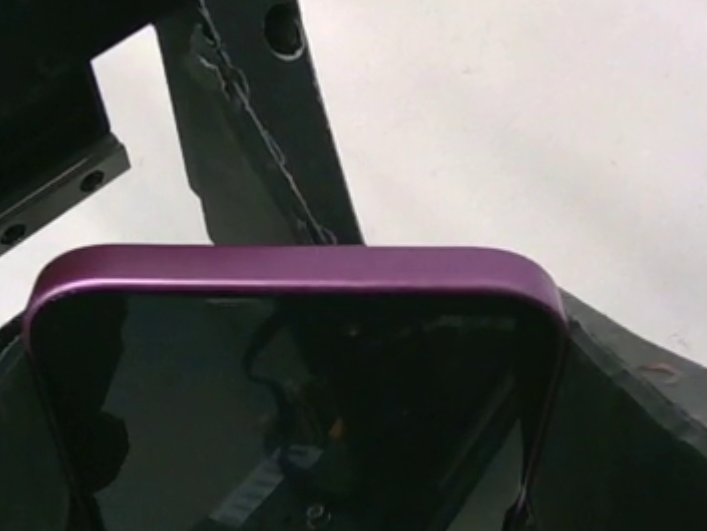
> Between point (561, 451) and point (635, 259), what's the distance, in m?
about 0.267 m
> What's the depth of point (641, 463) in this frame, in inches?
about 3.7 in
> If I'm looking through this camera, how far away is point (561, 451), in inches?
about 4.8 in
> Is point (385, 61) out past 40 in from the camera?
nope
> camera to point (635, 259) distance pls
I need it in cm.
about 37.0 cm
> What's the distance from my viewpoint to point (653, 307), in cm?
about 36.0 cm
